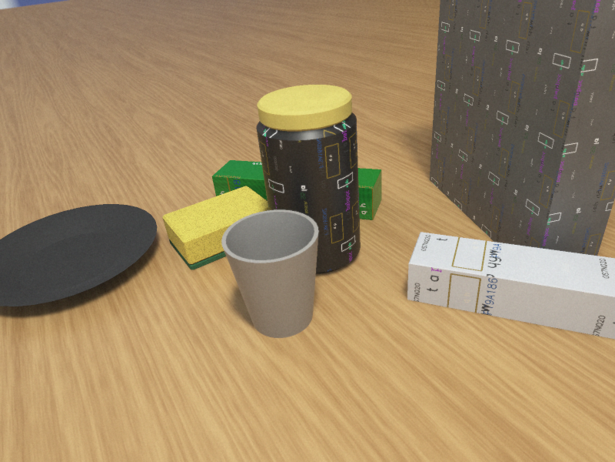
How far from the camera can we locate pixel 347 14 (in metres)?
1.783

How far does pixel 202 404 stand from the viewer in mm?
305

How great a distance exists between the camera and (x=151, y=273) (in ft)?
1.430

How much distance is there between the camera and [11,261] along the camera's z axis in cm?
45.9

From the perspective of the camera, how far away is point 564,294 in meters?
0.317

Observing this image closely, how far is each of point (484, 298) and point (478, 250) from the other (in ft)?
0.125

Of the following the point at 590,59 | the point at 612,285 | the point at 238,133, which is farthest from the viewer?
the point at 238,133

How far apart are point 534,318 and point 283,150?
22.3cm

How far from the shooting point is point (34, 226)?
1.641ft

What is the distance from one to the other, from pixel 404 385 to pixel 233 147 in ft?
1.591

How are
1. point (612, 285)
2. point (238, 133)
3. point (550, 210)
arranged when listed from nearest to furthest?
point (612, 285), point (550, 210), point (238, 133)

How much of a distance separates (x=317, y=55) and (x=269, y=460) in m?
1.094

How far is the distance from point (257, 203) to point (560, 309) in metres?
0.280

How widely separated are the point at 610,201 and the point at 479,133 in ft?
0.397

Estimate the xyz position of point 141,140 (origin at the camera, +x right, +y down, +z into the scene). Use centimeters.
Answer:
(-27.4, -14.9, 75.7)

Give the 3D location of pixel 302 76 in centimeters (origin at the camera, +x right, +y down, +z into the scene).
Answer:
(-1.1, -34.2, 102.1)

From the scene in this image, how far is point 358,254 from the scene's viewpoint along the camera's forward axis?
0.433m

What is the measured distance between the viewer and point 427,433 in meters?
0.273

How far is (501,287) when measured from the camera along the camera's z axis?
1.093 feet

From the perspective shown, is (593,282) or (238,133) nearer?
(593,282)

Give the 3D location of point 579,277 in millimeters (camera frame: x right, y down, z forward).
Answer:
(190, 33, 322)

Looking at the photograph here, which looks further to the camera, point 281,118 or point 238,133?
point 238,133
